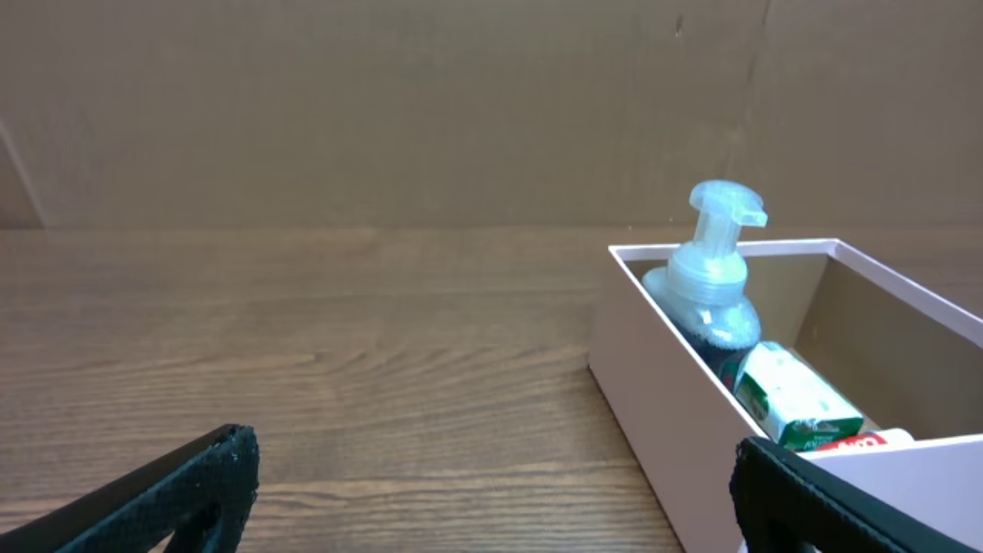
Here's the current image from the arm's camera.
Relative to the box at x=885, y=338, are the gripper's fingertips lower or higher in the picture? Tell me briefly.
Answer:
The gripper's fingertips are lower in the picture.
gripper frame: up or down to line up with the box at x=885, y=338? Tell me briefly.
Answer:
Move the gripper down.
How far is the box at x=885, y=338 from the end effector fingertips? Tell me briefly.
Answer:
The box at x=885, y=338 lies roughly 0.36 m from the fingertips.
